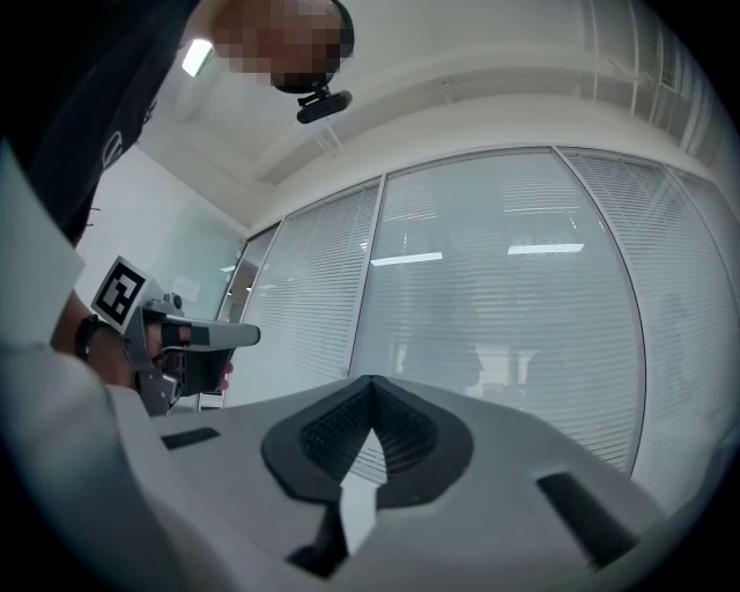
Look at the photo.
What's the z-distance of point (520, 207) from the camera? about 0.6 metres
So how far away from us is point (260, 220) in this picture? about 2.0 metres
From where this photo was taken, how far away is point (313, 242)? about 1.1 metres
Which one's further back, point (230, 216) or point (293, 217)? point (230, 216)
Tell me how far into the scene point (361, 301) sits, measured from the camera. about 0.8 metres
Guess how far point (264, 239) is from the lens. about 1.8 metres
